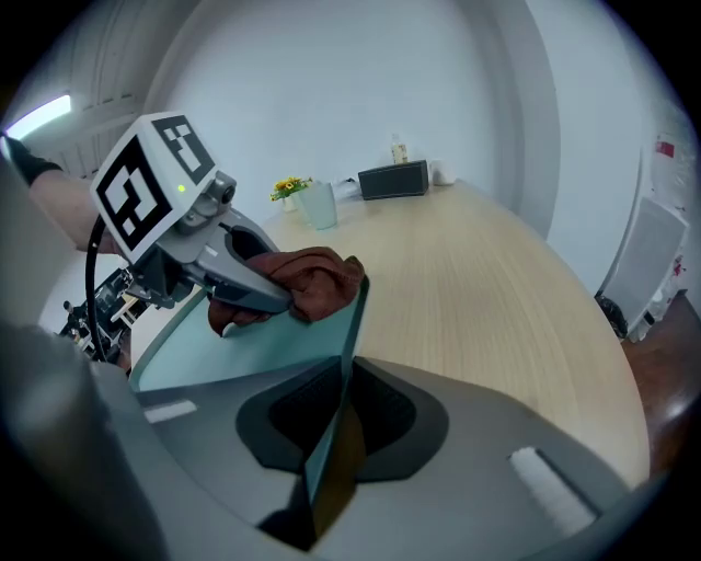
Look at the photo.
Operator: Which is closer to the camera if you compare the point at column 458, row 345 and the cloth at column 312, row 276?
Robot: The point at column 458, row 345 is closer to the camera.
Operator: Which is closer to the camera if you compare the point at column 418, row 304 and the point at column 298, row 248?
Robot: The point at column 418, row 304 is closer to the camera.
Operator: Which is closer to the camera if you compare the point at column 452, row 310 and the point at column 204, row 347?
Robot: The point at column 452, row 310 is closer to the camera.
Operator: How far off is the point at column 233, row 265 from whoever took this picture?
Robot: That's 0.123 metres.
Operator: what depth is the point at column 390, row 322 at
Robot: About 0.138 metres.
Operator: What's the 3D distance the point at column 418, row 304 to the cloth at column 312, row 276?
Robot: Roughly 0.105 metres.
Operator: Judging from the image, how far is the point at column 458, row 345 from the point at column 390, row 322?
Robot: The distance is about 0.057 metres.
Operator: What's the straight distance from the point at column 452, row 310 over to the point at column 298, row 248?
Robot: Straight line: 0.302 metres.
